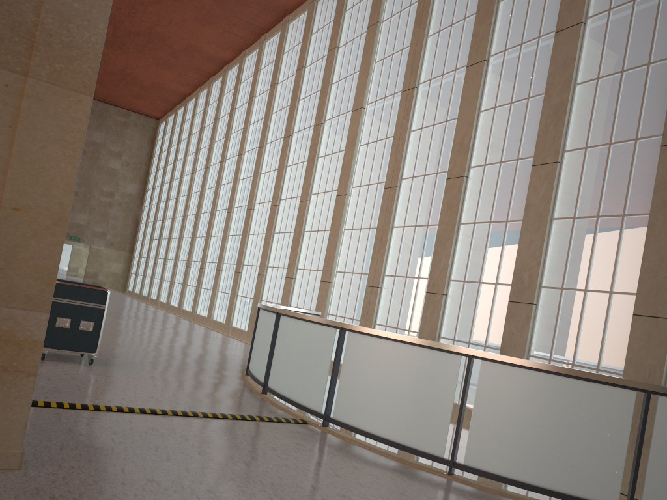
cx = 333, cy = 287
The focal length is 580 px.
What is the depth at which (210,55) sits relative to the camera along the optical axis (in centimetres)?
3918

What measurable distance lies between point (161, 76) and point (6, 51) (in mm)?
43836

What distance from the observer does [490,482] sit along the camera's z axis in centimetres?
1402

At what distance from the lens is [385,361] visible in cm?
879

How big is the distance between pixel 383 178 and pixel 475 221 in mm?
5445

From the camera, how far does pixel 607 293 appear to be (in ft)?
40.6

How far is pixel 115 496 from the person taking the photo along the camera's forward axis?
5076 mm

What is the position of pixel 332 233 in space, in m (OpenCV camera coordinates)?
(-0.04, -2.17, 22.98)

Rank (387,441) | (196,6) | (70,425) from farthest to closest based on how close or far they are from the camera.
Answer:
(196,6), (387,441), (70,425)

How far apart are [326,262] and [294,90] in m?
10.8

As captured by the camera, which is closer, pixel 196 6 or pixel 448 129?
pixel 448 129

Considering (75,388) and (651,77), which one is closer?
(75,388)

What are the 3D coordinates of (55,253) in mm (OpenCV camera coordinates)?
(-2581, -317, 5342)

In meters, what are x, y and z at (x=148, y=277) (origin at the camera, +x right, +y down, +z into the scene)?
(-16.04, -0.88, 50.08)

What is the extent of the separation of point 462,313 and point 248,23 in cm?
2521

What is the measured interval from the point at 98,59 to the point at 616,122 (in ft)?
37.7

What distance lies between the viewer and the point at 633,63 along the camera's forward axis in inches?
505

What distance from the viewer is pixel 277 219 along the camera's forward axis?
92.8 ft

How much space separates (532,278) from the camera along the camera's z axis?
14007mm

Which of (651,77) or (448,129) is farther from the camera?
(448,129)

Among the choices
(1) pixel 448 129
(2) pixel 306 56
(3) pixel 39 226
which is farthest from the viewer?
(2) pixel 306 56

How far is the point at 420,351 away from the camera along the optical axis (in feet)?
27.6

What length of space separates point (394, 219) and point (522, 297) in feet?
21.7
